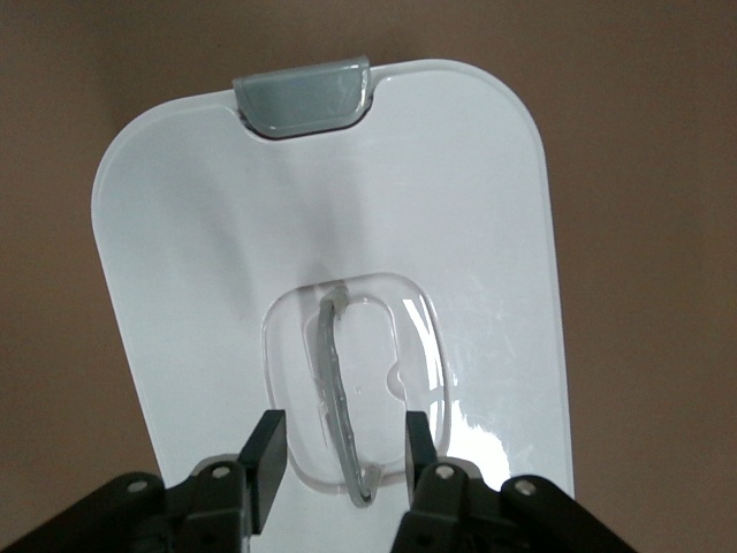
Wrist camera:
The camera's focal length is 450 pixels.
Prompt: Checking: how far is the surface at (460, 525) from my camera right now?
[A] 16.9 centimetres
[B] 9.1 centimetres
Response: B

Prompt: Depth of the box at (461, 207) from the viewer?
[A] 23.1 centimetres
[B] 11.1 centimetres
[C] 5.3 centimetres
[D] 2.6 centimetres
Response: A

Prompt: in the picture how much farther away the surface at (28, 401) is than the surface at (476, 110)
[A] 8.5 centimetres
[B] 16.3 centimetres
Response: B

